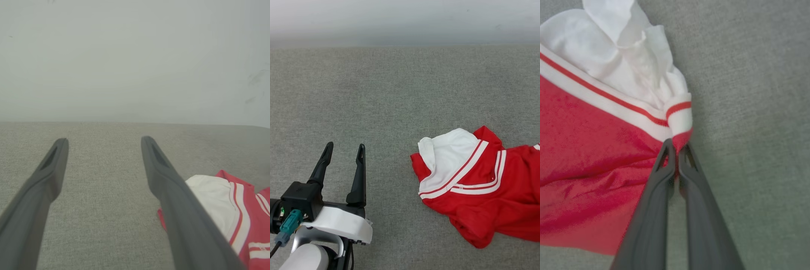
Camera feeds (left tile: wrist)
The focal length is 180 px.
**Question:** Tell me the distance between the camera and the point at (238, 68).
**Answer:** 27.5 inches

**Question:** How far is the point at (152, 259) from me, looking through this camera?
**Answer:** 7.9 inches

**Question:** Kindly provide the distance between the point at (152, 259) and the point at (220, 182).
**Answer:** 5.9 inches

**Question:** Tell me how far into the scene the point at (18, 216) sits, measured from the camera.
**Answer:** 2.3 inches

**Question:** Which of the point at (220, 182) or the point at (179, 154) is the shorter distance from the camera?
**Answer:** The point at (220, 182)

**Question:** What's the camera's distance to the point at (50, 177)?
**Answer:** 2.9 inches

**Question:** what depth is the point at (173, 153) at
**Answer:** 14.7 inches

